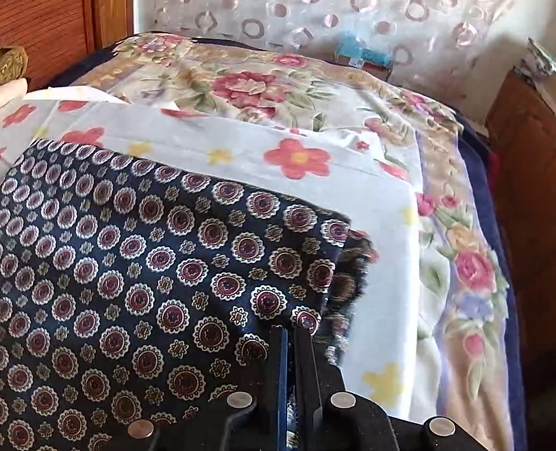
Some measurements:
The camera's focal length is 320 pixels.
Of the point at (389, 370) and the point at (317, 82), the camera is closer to the point at (389, 370).
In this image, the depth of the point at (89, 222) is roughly 20 cm.
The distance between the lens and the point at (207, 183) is 21 cm.
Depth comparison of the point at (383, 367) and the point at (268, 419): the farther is the point at (383, 367).
